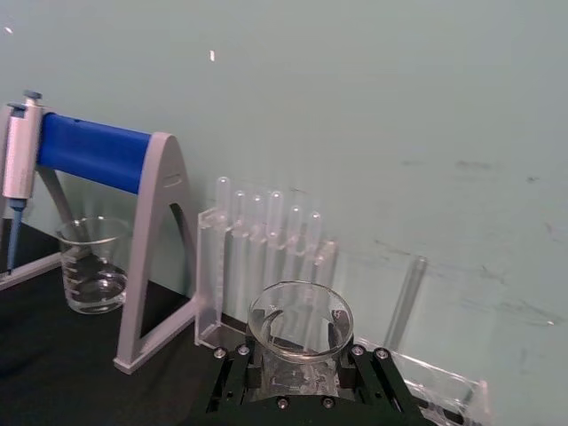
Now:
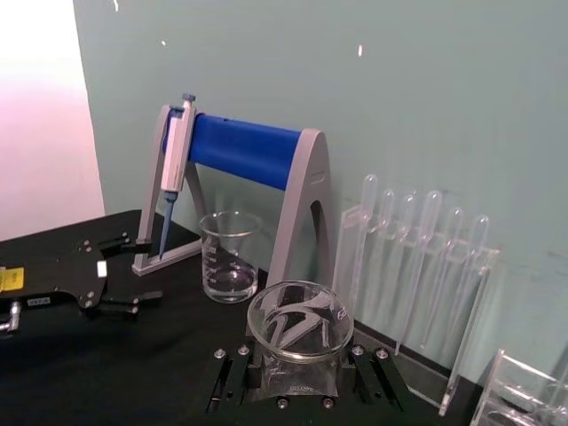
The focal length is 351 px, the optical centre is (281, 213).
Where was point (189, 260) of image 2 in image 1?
[54, 272]
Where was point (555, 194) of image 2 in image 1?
[374, 190]
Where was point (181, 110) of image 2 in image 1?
[23, 109]
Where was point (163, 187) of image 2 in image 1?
[7, 194]
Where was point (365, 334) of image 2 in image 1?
[235, 329]
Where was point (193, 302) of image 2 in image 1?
[54, 317]
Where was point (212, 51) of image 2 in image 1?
[66, 45]
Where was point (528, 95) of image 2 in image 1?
[348, 105]
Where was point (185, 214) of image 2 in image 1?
[50, 221]
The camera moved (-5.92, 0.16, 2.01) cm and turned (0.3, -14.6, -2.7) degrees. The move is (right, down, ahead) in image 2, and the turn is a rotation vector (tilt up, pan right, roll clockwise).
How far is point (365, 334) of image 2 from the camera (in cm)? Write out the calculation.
Match in image 1: (235, 329)
Lens distortion: small
With the camera's turn undone = (235, 329) rotated by (-0.3, 14.6, 2.7) degrees = (319, 331)
Shift in x = 319 - 365 = -46 px
Pixels from centre = 319 - 281 = 38 px
Depth = (focal length · move right - pixels from centre · move ahead) / shift = (351 · (-5.92) - 38 · 2.01) / (-46) = (-2077.92 - 76.38) / (-46) = -2154.3 / (-46) = 46.8 cm
